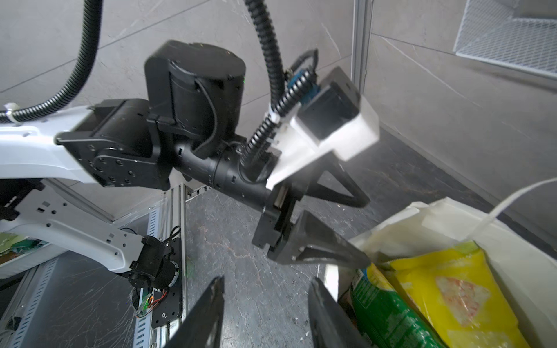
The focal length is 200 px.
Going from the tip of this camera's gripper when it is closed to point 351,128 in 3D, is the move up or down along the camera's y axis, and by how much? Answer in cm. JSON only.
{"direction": "up", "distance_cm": 7.6}

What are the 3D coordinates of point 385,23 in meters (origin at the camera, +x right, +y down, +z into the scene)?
(0.324, -0.384, 0.531)

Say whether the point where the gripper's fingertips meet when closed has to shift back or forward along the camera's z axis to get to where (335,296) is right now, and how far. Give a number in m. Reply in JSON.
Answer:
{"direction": "back", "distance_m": 0.019}

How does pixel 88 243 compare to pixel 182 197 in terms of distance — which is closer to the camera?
pixel 88 243

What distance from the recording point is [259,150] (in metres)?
0.147

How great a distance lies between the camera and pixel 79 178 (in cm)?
18.9

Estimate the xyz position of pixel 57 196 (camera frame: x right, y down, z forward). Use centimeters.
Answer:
(-33.5, 3.3, 31.2)

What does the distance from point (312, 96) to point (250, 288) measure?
436 mm

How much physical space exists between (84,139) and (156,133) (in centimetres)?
5.8

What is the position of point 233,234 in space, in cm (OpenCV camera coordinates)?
(-9.3, 15.7, 54.1)

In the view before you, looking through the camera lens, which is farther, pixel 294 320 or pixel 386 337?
pixel 294 320

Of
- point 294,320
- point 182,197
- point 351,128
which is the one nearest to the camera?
point 351,128

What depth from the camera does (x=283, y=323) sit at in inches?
15.08

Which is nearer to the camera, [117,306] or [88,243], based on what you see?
[88,243]

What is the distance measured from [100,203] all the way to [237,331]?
623 millimetres

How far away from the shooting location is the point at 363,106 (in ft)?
0.396

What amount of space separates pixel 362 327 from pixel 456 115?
1.929 ft

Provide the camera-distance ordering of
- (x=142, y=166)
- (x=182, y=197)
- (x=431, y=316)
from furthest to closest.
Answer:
1. (x=182, y=197)
2. (x=431, y=316)
3. (x=142, y=166)

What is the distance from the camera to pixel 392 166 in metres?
0.539

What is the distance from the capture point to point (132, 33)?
0.451 m

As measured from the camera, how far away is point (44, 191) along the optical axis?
296mm

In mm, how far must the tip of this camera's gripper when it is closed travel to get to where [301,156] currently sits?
86

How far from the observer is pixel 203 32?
49.1cm

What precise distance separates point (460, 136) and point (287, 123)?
0.539m

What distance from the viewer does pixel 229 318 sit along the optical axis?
0.414 m

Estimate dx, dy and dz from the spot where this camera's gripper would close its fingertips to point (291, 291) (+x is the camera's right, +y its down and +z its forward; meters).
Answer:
(0.055, 0.183, 0.320)

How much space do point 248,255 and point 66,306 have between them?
53.5 centimetres
